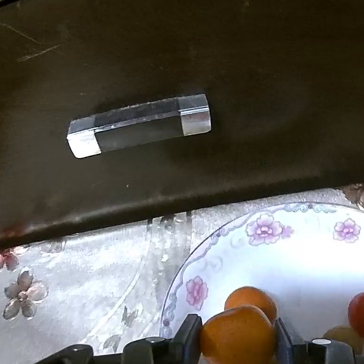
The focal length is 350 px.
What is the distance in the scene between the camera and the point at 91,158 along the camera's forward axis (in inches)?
9.55

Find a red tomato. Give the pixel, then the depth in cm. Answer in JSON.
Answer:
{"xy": [363, 316], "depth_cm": 16.5}

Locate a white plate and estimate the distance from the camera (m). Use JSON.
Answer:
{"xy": [302, 240], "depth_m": 0.229}

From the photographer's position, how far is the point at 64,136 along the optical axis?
0.228 m

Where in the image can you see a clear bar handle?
[139,131]

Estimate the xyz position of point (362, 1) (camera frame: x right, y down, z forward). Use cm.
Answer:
(10.8, -12.3, 18.1)

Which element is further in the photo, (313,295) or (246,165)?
(246,165)

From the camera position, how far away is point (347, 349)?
0.083 metres

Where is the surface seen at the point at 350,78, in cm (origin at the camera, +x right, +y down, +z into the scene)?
(11.5, -7.8, 21.9)

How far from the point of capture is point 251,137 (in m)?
0.246

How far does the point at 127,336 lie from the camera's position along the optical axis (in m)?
0.210

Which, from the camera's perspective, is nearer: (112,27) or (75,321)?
(112,27)

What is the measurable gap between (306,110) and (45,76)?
0.177m

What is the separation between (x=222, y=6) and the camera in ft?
0.606

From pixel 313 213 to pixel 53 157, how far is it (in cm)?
18.7

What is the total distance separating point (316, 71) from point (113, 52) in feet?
0.430

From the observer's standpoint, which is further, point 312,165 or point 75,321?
point 312,165

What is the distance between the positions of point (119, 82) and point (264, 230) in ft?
0.449

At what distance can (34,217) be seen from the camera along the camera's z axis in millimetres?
268

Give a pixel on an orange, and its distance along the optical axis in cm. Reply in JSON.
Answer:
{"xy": [234, 341], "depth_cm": 12.0}

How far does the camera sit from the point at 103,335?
0.214 meters
